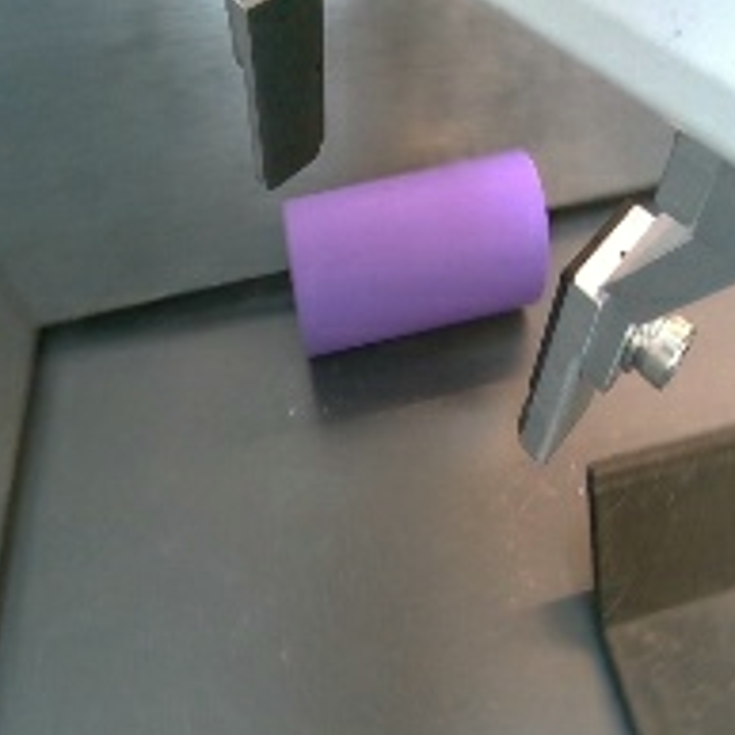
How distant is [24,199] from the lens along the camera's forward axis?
10.32 inches

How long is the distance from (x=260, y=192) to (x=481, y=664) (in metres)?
0.176

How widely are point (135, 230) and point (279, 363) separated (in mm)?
80

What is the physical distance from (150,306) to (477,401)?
15.5 centimetres

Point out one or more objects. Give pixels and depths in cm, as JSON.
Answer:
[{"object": "peg", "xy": [420, 253], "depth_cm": 22.8}]

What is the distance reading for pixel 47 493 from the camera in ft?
0.766

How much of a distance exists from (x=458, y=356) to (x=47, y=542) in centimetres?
17.3

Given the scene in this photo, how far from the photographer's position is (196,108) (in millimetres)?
267

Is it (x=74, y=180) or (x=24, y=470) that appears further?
(x=74, y=180)

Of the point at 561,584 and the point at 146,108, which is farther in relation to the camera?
the point at 146,108

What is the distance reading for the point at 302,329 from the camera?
0.233m

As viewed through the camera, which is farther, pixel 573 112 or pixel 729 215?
pixel 573 112

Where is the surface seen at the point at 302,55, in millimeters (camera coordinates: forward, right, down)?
(152, -16, -59)

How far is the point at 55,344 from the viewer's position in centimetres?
27.2

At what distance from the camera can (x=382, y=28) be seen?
0.272 m

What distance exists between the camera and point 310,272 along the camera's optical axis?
0.225 meters

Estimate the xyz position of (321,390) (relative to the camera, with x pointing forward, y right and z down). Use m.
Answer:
(0.252, -0.019, 0.007)

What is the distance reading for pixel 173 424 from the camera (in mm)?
247
